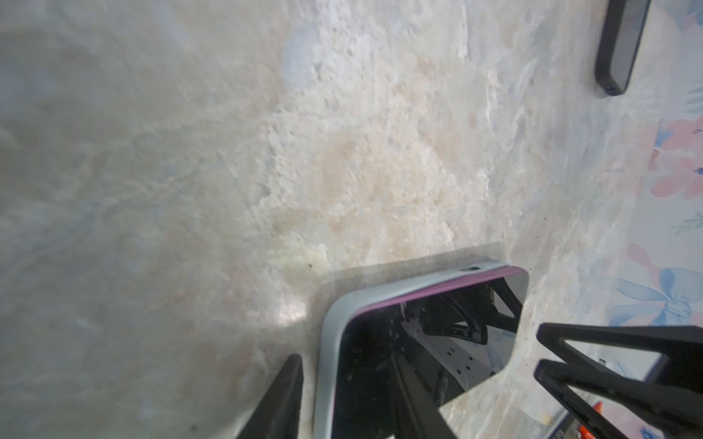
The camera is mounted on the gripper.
| less depth (the spot at pixel column 522, row 355 vs the spot at pixel column 356, row 238) | The spot at pixel column 356, row 238. |
| farthest of the spot at pixel column 168, row 76 and the pale grey case at column 328, row 342 | The pale grey case at column 328, row 342. |
| depth offset the spot at pixel column 600, row 140 relative to the spot at pixel column 480, row 34 | 0.138 metres. |
